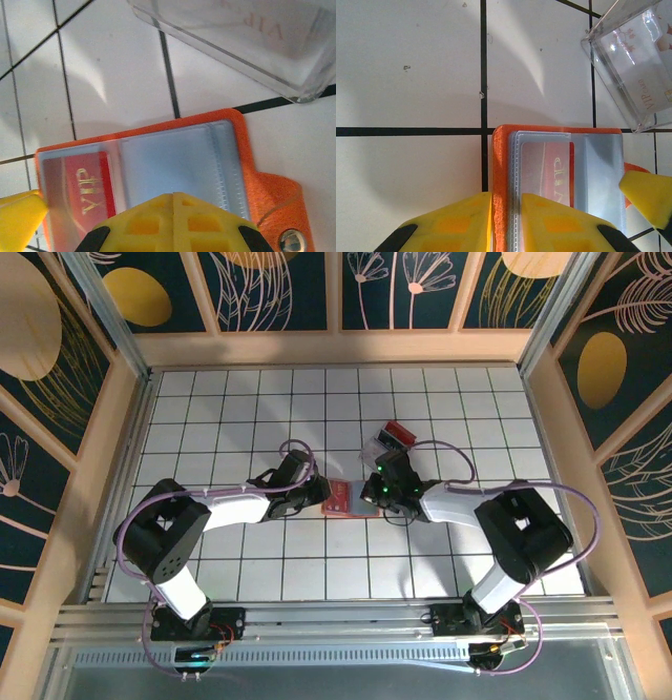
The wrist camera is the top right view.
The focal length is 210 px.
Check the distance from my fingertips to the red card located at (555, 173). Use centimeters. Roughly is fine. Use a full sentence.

Distance from the claw tips to the red card located at (555, 173) is estimated at 4 cm.

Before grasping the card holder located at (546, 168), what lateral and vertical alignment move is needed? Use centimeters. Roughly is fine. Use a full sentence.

For the TCP to aim directly at the card holder located at (546, 168), the required in-plane correction is 2 cm right and 0 cm up.

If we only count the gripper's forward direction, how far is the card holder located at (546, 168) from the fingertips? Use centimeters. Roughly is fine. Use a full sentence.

Counting only the direction the gripper points, the card holder located at (546, 168) is ahead of the jaw tips by 2 cm.

